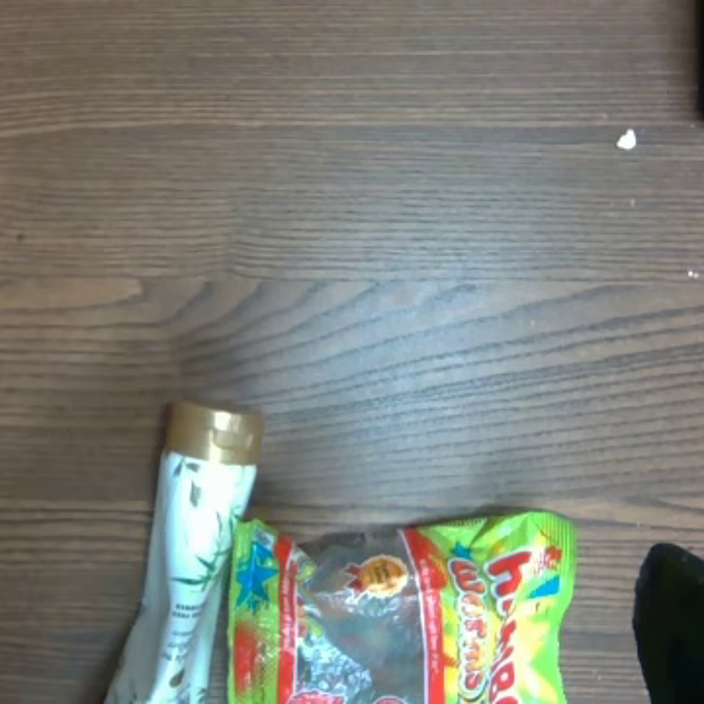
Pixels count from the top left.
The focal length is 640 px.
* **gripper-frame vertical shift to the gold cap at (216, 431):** down: 0.094 m
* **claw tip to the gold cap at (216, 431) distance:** 0.211 m
